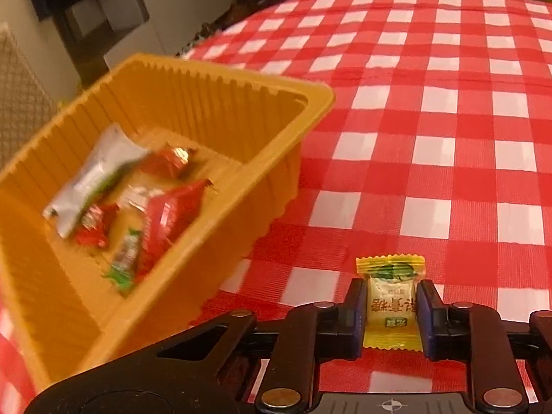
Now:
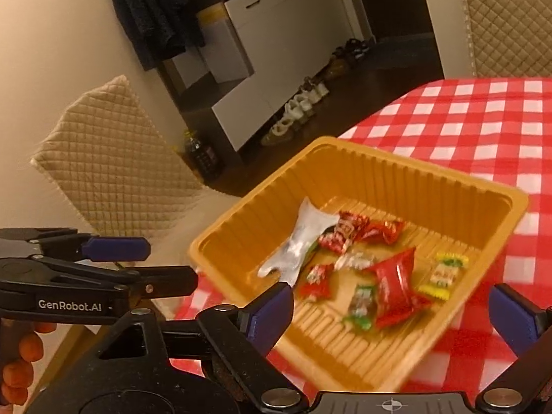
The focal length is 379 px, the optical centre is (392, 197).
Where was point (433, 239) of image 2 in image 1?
[230, 168]
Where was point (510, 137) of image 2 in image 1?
[361, 47]
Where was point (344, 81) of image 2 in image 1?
hidden
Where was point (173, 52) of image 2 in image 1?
[73, 0]
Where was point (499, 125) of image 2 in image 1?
[352, 35]
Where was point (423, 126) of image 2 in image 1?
[263, 42]
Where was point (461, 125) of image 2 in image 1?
[307, 38]
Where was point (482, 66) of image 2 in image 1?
hidden
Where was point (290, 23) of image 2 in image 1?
out of view
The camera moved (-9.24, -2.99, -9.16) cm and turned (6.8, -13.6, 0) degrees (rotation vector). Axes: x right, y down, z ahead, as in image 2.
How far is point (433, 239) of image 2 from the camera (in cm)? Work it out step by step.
In image 1: (230, 168)
Lens distortion: too large to triangulate
Estimated depth ≈ 36.8 cm
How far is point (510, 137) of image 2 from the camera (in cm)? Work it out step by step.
In image 1: (361, 47)
Lens distortion: too large to triangulate
Estimated depth ≈ 45.4 cm
